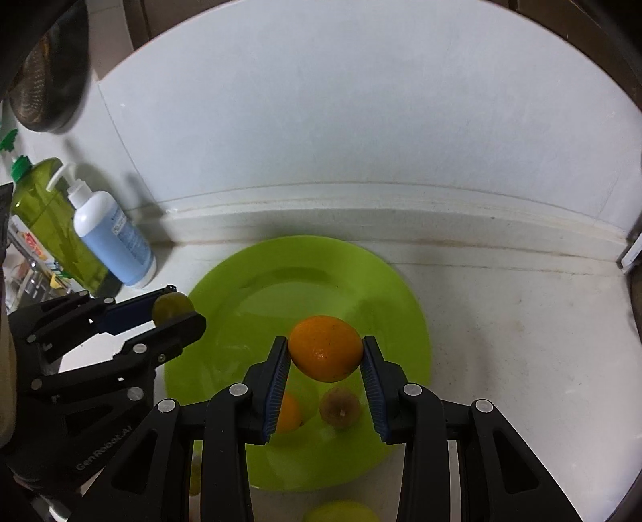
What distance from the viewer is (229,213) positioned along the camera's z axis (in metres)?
0.243

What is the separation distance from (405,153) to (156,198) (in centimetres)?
28.5

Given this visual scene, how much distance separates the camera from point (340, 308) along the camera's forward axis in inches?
8.05

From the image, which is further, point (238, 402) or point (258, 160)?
point (258, 160)

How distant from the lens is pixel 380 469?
0.132 metres

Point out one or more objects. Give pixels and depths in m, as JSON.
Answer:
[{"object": "plate", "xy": [225, 289], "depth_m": 0.219}]

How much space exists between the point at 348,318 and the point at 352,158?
0.444ft

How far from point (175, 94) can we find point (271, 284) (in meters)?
0.202

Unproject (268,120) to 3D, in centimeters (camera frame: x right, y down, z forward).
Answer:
(-4.6, -12.7, 17.0)

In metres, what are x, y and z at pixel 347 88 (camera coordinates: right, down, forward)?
(0.017, -0.138, 0.143)

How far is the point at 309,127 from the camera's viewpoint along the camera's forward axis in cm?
17.3

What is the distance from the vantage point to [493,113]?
0.130 metres

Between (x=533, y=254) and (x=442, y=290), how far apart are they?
0.146 metres

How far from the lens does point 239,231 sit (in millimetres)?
263

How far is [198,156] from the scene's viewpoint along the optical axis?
0.653 feet

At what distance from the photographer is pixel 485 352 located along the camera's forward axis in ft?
0.559

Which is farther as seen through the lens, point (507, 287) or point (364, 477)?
point (507, 287)

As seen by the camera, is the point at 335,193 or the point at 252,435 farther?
the point at 335,193
